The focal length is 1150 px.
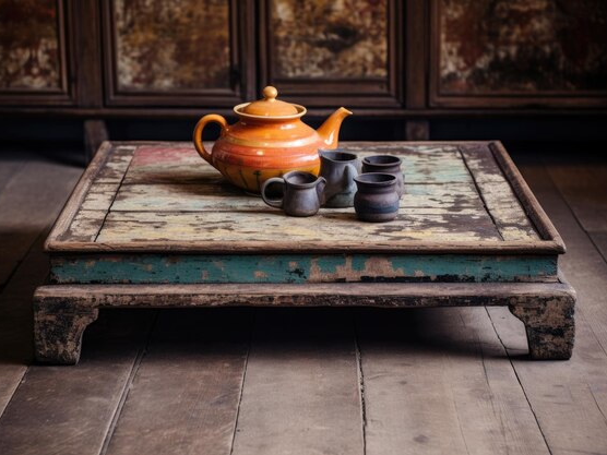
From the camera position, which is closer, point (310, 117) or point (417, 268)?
point (417, 268)

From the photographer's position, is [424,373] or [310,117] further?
[310,117]

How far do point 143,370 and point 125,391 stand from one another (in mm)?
106

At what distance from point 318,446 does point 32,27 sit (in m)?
2.31

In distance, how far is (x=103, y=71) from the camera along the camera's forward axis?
384 centimetres

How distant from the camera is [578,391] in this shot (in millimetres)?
2183

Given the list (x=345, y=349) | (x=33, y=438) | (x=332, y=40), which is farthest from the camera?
(x=332, y=40)

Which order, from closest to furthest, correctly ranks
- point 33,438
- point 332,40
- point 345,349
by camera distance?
point 33,438 → point 345,349 → point 332,40

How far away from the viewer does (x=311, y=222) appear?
7.75 ft

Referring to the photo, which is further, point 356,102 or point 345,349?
point 356,102

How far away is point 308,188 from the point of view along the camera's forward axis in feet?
7.77

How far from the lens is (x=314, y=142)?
259cm

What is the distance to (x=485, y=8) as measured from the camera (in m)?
3.78

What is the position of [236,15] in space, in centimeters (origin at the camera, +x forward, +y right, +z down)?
(377, -22, -70)

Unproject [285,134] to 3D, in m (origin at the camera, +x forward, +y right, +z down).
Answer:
(2.55, -0.04, -0.21)

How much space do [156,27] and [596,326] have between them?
1921mm

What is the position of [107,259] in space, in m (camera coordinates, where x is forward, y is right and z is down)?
(2.26, -0.39, 0.06)

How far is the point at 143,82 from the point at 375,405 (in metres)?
2.03

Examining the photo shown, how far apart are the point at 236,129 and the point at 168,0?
1335 millimetres

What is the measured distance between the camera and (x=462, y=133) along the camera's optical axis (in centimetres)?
424

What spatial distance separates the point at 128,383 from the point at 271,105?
0.72m

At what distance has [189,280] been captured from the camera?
7.44 ft

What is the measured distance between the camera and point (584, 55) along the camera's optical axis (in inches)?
150
